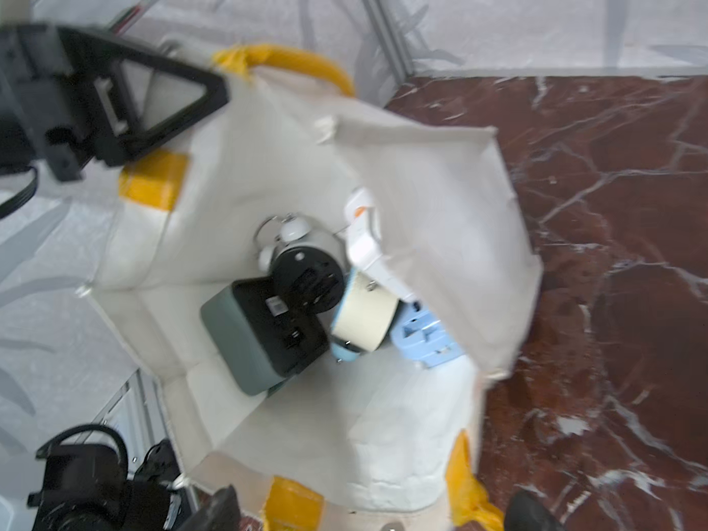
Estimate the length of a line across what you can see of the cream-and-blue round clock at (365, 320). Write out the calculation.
Physical size ≈ 5.2 cm
Opposite edges: (336, 310), (388, 329)
Size in pixels = √((388 - 336)² + (329 - 310)²) = 55 px
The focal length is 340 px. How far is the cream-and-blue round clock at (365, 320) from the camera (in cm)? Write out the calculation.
Depth = focal length × physical size / size in pixels = 340 × 5.2 / 55 = 32.1 cm
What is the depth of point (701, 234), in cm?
29.0
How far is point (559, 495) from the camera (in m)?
0.254
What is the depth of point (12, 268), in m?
0.491
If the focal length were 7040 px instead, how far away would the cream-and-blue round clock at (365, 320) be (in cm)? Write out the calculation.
Depth = focal length × physical size / size in pixels = 7040 × 5.2 / 55 = 665.6 cm
